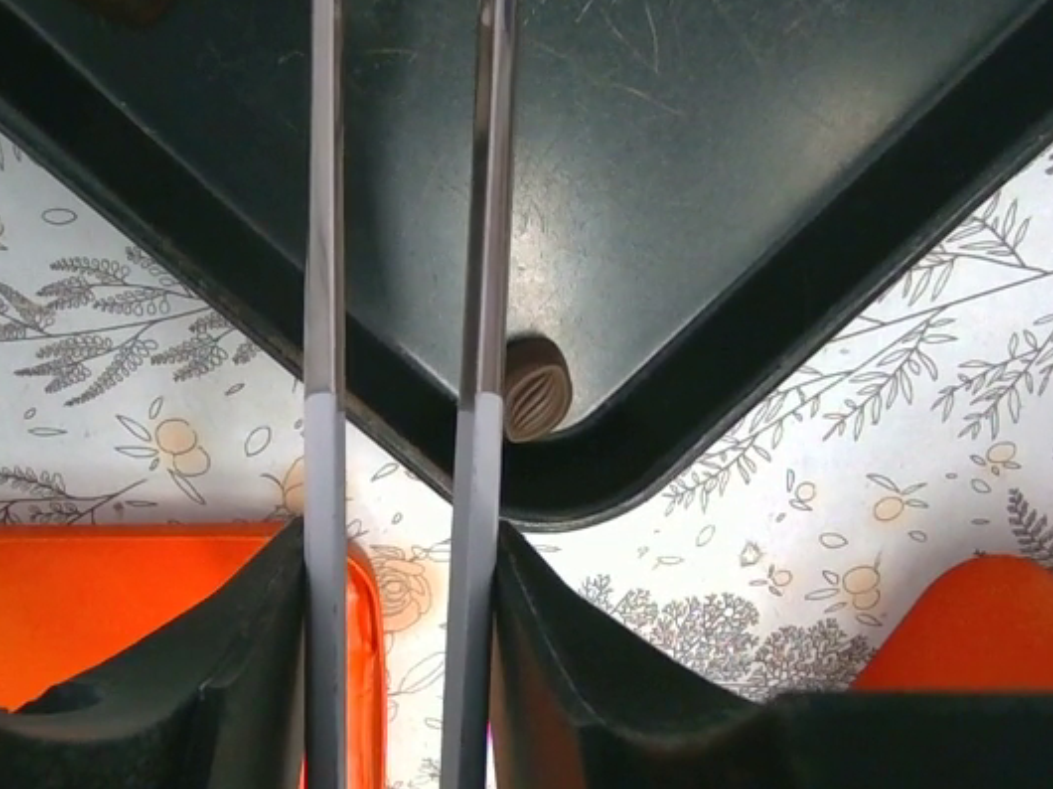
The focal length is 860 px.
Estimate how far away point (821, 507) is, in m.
0.244
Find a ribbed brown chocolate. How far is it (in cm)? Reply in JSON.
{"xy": [537, 388], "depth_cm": 21.0}
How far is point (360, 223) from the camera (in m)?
0.205
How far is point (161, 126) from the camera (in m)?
0.194
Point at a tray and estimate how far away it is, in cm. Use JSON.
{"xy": [761, 94], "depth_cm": 19.9}
